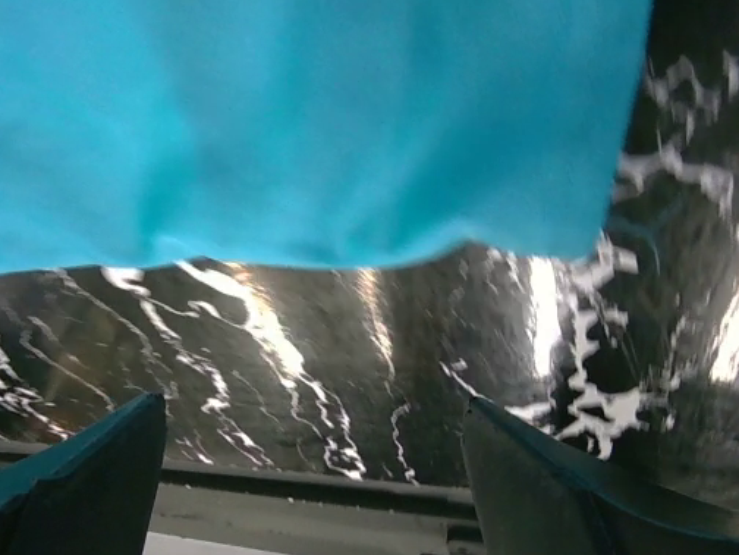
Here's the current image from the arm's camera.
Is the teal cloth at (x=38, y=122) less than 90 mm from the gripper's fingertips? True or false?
false
